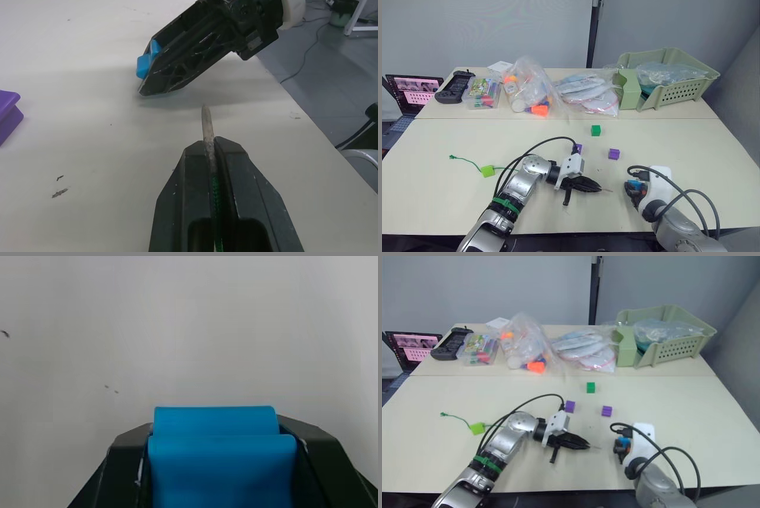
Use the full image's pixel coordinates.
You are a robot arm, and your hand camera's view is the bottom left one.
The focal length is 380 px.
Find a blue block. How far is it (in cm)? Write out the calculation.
Position in the image: (224, 477)
Opposite edges: (152, 478), (293, 477)
Span in pixels = sqrt((293 - 152)**2 + (478 - 477)**2) = 141 px
True span ~ 2.8 cm
Depth = focal length * true span / span in pixels = 380 * 2.8 / 141 = 7.5 cm
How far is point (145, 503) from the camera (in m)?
0.069
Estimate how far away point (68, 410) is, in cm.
12.5
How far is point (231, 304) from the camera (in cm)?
13.4
